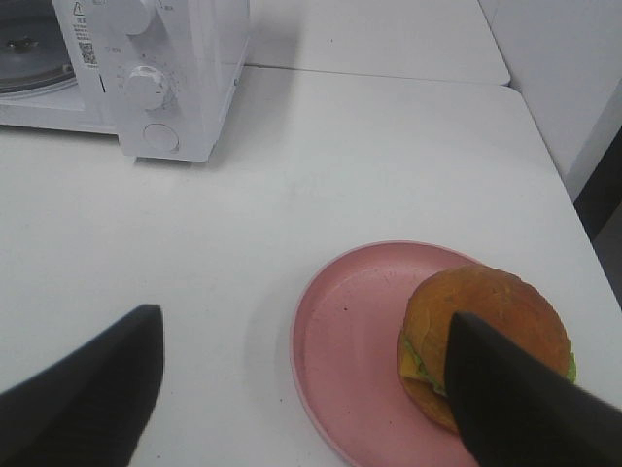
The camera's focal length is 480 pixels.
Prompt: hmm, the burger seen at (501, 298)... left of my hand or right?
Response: right

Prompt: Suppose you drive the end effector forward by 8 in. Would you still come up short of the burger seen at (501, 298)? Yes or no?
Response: No

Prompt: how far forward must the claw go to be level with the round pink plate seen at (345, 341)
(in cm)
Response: 22.2

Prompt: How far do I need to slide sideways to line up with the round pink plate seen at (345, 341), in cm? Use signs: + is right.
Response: 3.2

